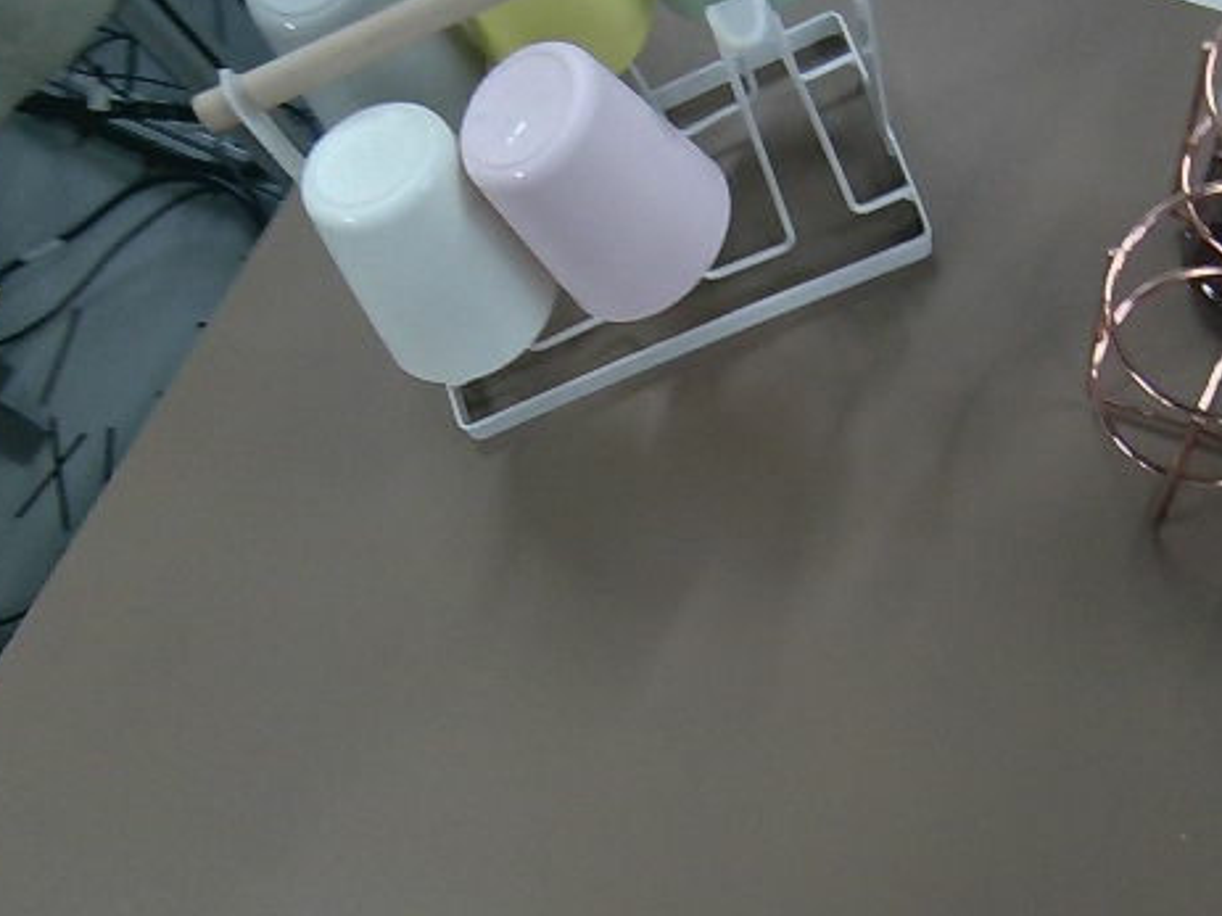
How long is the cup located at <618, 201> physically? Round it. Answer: 10 cm
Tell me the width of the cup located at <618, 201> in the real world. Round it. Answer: 6 cm
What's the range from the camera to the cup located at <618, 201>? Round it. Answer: 43 cm
